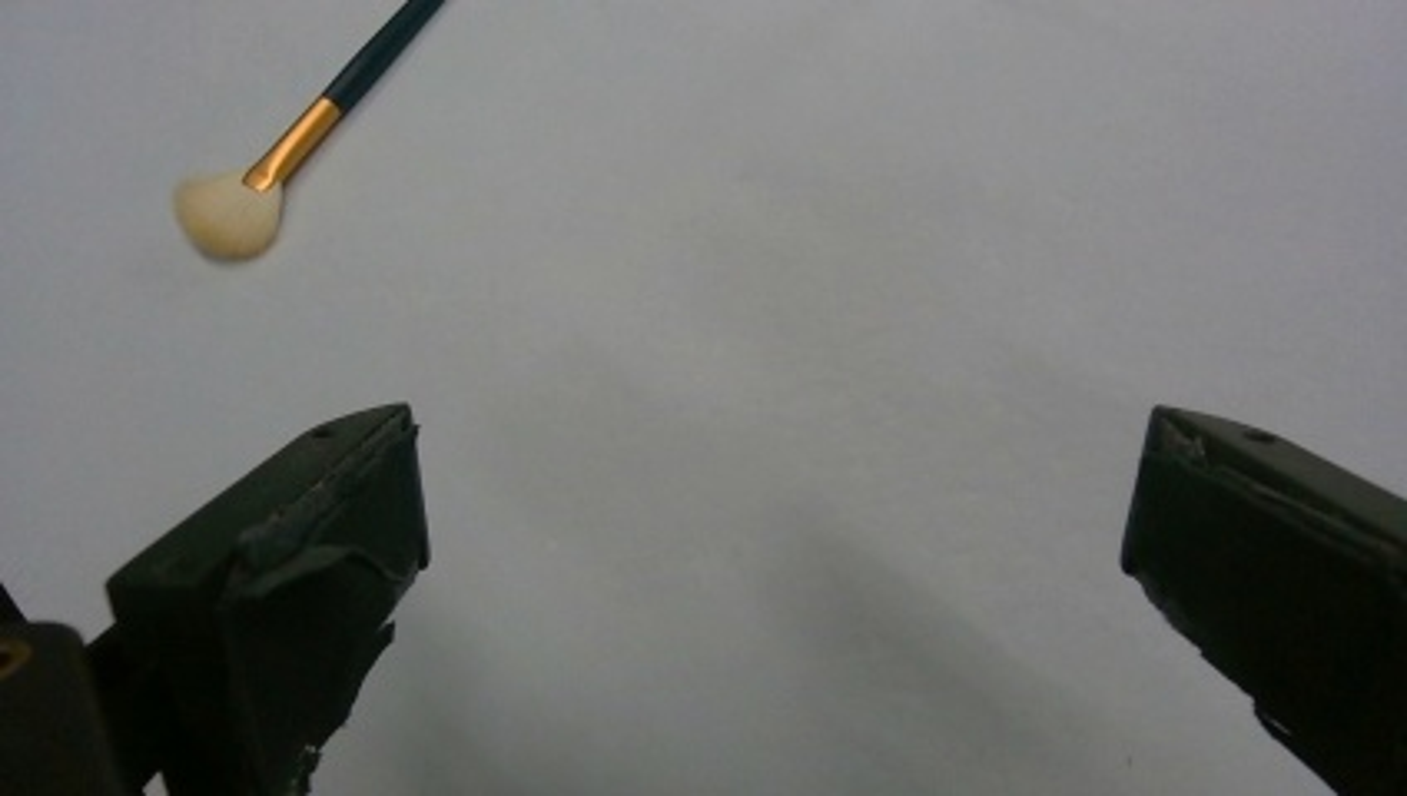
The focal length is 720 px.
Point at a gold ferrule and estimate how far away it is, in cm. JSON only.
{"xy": [290, 150], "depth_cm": 20.9}
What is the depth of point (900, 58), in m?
0.211
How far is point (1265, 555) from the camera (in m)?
0.070
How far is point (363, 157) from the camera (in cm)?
21.4
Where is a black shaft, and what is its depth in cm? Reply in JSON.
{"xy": [373, 58], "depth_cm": 22.6}
